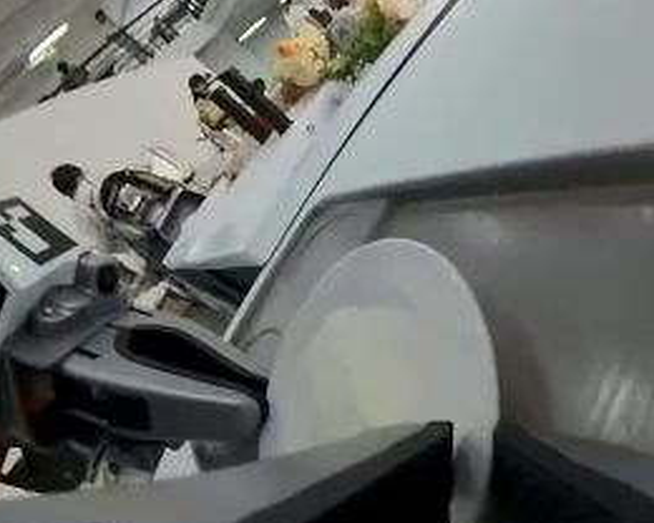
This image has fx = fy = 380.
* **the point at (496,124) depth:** 244mm
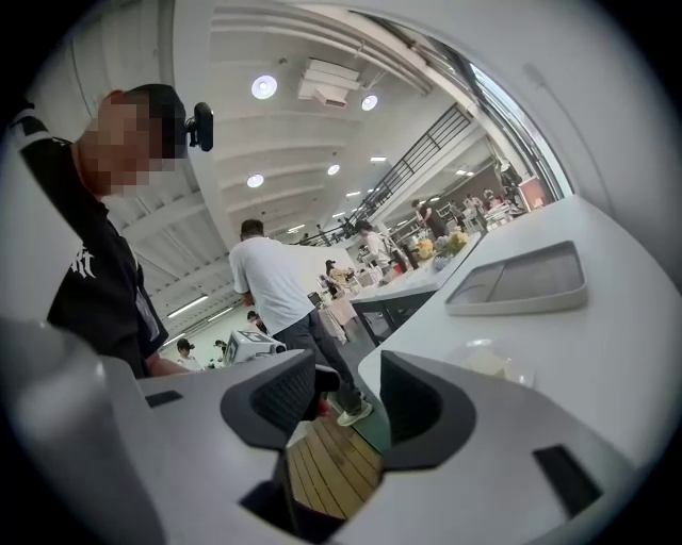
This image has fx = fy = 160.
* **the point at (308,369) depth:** 97mm
